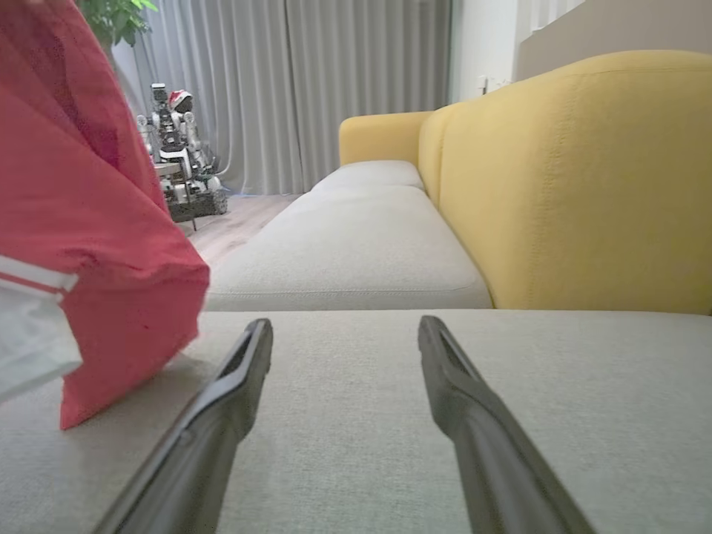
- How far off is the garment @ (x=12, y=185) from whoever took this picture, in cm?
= 20.0
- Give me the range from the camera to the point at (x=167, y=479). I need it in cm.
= 5.7
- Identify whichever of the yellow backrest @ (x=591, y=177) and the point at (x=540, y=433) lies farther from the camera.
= yellow backrest @ (x=591, y=177)
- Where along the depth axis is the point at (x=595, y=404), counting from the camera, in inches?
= 11.4
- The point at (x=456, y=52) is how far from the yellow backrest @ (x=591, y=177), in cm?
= 307.1
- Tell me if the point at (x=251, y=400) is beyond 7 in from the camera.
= No.
